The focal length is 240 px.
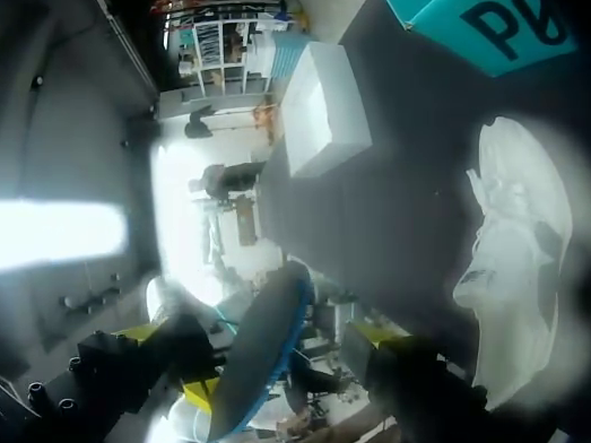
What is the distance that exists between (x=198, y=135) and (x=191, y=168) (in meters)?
0.75

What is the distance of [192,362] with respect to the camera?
9.41 inches

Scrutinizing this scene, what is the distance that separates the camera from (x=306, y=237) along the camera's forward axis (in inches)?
42.36

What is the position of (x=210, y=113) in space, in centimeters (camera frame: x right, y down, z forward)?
(-172.1, -233.7, 448.7)

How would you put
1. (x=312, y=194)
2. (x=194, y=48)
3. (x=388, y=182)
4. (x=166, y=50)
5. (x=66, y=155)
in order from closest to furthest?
(x=388, y=182) < (x=312, y=194) < (x=66, y=155) < (x=194, y=48) < (x=166, y=50)

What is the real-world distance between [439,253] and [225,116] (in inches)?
203.41

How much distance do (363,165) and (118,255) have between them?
4.34 meters

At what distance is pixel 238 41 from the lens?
2.97 meters

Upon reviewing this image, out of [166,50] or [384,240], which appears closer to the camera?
[384,240]

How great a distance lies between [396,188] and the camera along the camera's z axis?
17.24 inches

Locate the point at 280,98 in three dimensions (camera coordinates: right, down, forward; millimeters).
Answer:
(-209, -2320, 4089)

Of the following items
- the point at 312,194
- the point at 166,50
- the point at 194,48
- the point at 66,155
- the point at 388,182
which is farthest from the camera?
the point at 166,50

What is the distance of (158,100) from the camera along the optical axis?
4253 mm

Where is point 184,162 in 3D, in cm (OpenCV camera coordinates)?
(-221.5, -125.0, 438.9)

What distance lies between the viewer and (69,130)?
1898mm

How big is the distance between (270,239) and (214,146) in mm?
3260

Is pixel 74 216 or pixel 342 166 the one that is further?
pixel 74 216

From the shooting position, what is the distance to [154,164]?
165.82 inches

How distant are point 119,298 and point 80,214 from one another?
1.58m

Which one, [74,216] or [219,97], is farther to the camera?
[219,97]

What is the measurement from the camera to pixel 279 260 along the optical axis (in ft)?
16.09

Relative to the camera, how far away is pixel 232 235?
15.296 feet

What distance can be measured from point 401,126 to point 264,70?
100.07 inches
